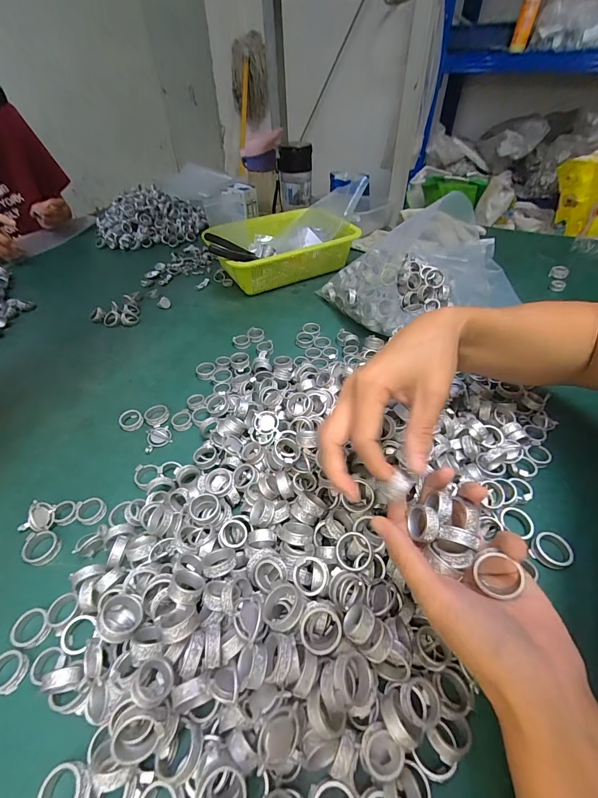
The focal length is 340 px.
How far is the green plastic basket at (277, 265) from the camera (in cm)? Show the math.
Edges: (221, 267), (357, 227)
Actual size ≈ 27.7 cm
Size in pixels = √((357 - 221)² + (267 - 227)²) = 142 px
Distance from the camera = focal length × actual size / size in pixels = 340 × 27.7 / 142 = 66.3 cm
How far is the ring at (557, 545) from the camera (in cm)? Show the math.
Edges: (531, 553), (573, 553)
Actual size ≈ 3.6 cm
Size in pixels = 573 - 531 = 42 px
Distance from the camera = focal length × actual size / size in pixels = 340 × 3.6 / 42 = 29.1 cm
